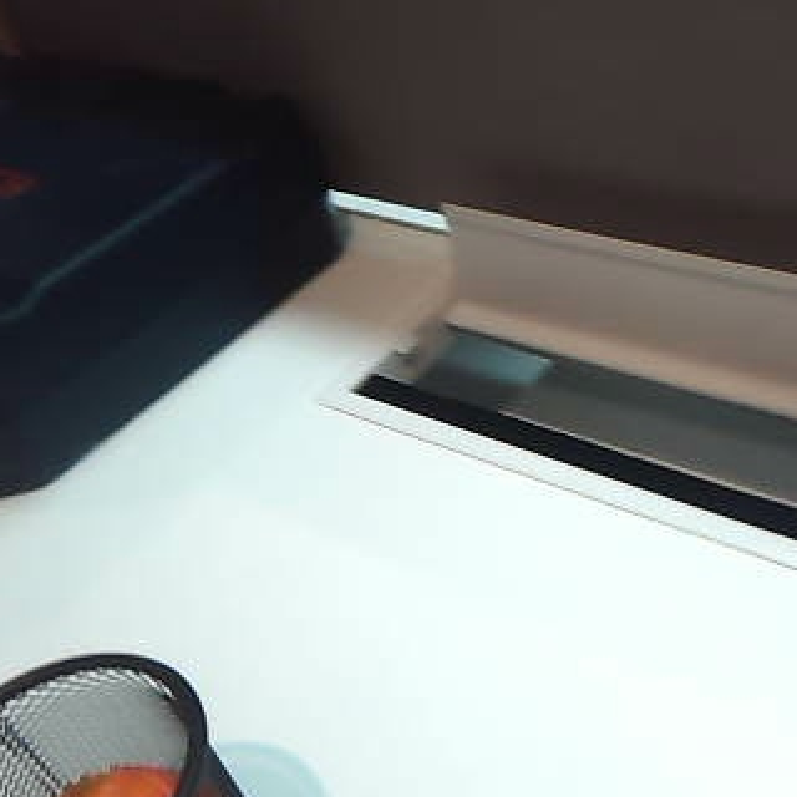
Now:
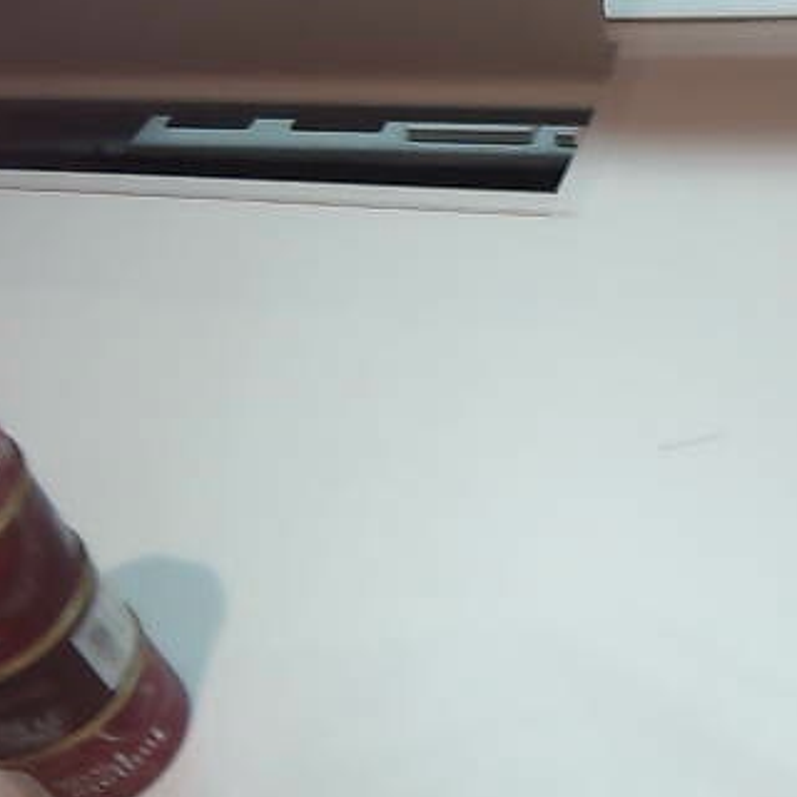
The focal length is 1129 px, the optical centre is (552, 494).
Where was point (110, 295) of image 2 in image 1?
[560, 634]
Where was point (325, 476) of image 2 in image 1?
out of view
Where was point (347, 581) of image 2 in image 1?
out of view
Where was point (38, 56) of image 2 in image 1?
[516, 297]
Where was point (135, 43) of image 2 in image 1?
[619, 311]
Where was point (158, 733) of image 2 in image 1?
out of view
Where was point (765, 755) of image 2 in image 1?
out of view
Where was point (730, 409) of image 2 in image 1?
out of view
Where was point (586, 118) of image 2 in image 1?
out of view
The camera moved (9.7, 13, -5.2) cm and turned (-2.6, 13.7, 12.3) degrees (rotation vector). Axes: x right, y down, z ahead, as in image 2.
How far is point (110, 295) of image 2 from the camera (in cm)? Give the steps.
Match in image 1: (560, 634)
Lens distortion: small
With the camera's turn undone = (560, 634) rotated by (2.6, -13.7, -12.3) degrees = (313, 610)
Shift in y = 610 − 295 = 315 px
Pixels from centre = 610 − 494 = 116 px
Depth = (focal length × move down − pixels from centre × move ahead) / shift = (1129 × 13 − 116 × (-5.2)) / 315 = (14677 − (-603.2)) / 315 = 15280.2 / 315 = 48.5 cm
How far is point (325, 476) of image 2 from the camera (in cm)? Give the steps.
Match in image 1: out of view, so can't triangulate
Estimated depth ≈ 39.7 cm
